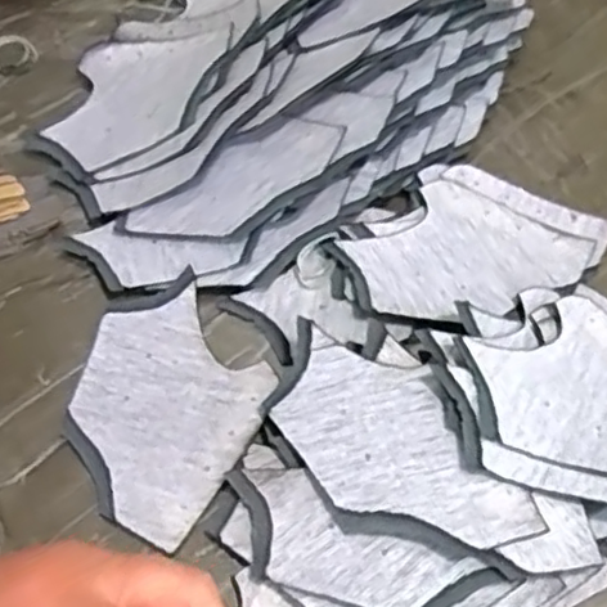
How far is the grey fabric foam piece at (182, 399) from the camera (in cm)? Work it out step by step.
Opposite edges: (189, 272), (169, 553)
True size ≈ 14.5 cm
Apparent size = sqrt((189 - 169)^2 + (553 - 272)^2) = 282 px
Focal length ≈ 810 px
Depth = focal length * true size / apparent size = 810 * 14.5 / 282 = 41.6 cm
